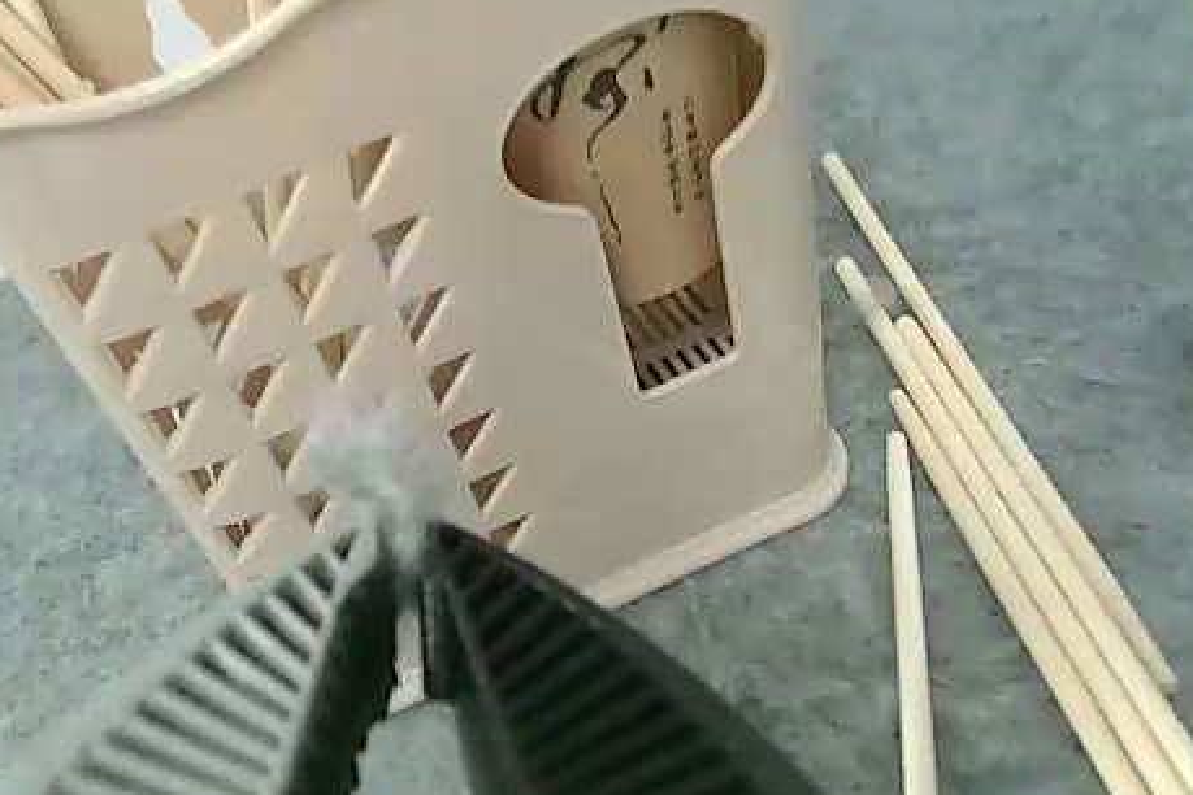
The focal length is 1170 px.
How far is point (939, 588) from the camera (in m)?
0.249
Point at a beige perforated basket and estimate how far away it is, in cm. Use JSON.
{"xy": [391, 222], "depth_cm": 19.0}
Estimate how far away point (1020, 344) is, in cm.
29.2
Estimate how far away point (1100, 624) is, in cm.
23.0
